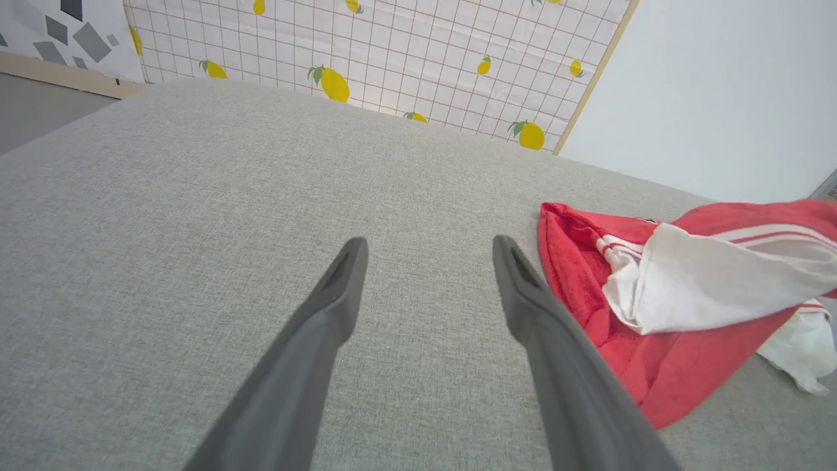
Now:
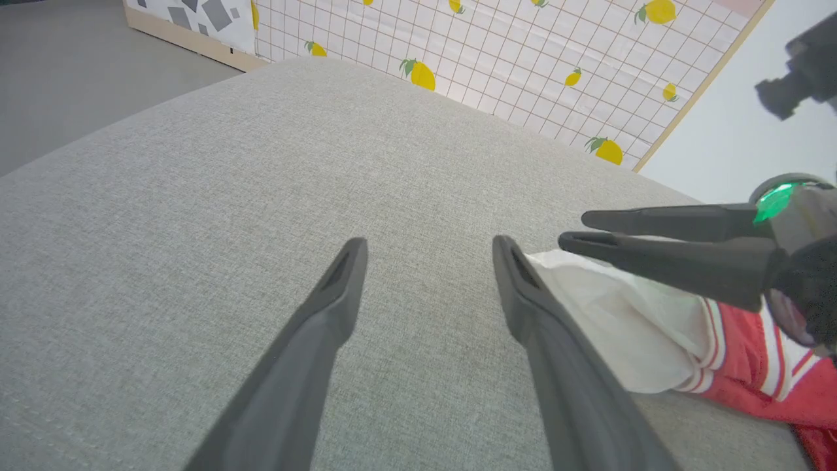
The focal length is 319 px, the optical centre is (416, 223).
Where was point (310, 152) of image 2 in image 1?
[157, 198]
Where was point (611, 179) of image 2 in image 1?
[524, 167]
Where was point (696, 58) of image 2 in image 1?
[594, 32]
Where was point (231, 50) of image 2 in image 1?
[117, 81]
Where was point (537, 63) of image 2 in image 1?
[447, 55]
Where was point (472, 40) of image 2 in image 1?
[377, 40]
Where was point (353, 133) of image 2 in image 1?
[218, 165]
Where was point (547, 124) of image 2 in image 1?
[468, 115]
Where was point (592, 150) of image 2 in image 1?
[516, 135]
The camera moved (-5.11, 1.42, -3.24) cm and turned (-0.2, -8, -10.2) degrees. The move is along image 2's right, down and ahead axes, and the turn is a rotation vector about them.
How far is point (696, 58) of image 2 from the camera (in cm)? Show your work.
In image 1: (594, 32)
Lens distortion: too large to triangulate
Depth ≈ 71.8 cm
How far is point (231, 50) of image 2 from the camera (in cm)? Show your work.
In image 1: (117, 81)
Lens distortion: too large to triangulate
Depth ≈ 105.3 cm
